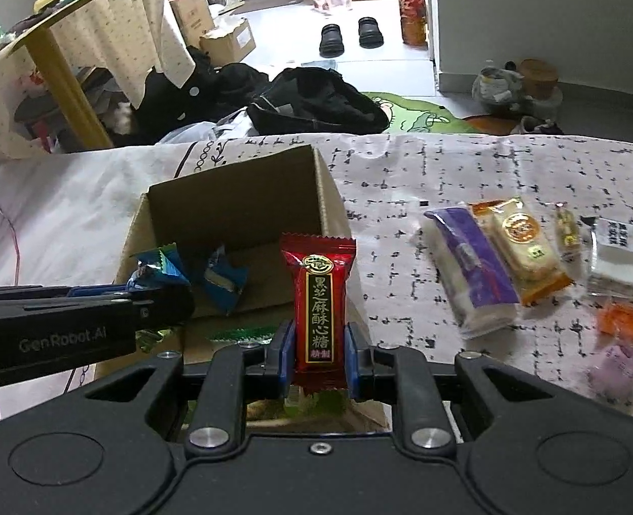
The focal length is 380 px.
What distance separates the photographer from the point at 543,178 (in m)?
0.327

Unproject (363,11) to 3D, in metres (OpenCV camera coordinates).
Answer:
(0.263, -1.391, 1.819)

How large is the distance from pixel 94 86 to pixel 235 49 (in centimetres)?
73.5

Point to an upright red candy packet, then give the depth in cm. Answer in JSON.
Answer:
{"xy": [318, 299], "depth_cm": 13.9}

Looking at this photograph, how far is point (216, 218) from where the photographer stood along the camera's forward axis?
323 millimetres

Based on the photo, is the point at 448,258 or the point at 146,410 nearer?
the point at 146,410

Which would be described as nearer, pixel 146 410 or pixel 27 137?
pixel 146 410

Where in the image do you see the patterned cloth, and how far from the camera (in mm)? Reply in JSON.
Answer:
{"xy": [462, 167], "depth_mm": 359}

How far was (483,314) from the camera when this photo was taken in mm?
244

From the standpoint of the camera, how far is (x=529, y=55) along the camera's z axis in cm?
100.8

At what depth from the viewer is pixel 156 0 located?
648mm

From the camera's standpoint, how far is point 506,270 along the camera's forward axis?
281mm

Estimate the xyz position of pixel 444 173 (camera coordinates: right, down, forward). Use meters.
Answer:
(0.130, -0.085, 0.363)

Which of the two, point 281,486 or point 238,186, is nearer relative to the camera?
point 281,486

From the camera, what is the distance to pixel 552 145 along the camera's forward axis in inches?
13.68

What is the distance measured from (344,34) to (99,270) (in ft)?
5.715

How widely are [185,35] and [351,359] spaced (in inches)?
73.40

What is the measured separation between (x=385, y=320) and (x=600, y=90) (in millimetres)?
1356

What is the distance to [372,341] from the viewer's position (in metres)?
0.281
